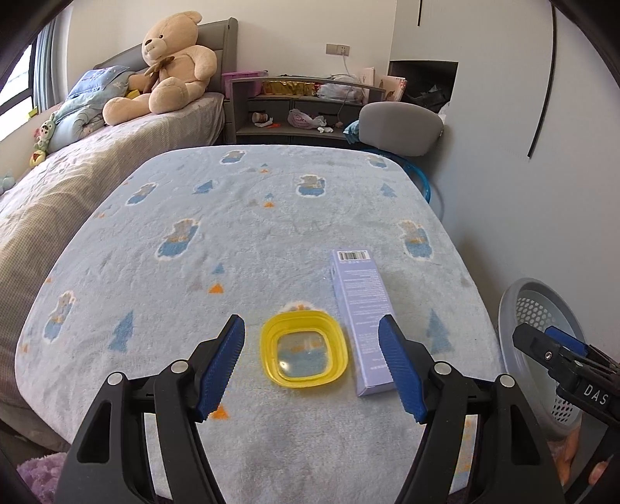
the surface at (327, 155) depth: 54 cm
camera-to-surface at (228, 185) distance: 40 cm
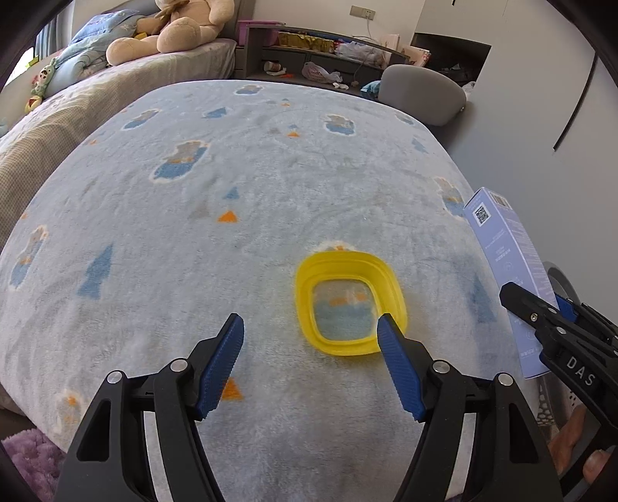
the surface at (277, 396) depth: 12 cm
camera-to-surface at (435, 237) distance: 22 cm
